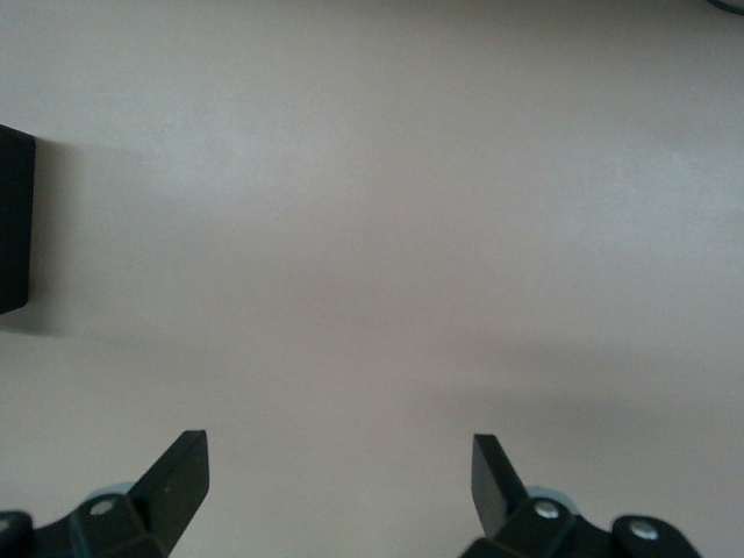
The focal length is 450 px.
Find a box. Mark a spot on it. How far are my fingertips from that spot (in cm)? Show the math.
Where the fingertips would meet: pixel (345, 444), depth ≈ 16.4 cm
Box: pixel (15, 222), depth ≈ 54.6 cm
Ahead = object depth - fingertip depth = 54.6 - 16.4 = 38.2 cm
Right of the fingertips ≈ -43.0 cm
Down from the fingertips ≈ -13.1 cm
Total distance = √(ahead² + right² + down²) = √(38.2² + (-43.0)² + (-13.1)²) = 59.0 cm
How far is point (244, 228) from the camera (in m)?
0.569
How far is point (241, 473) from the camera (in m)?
0.610
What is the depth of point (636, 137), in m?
0.542
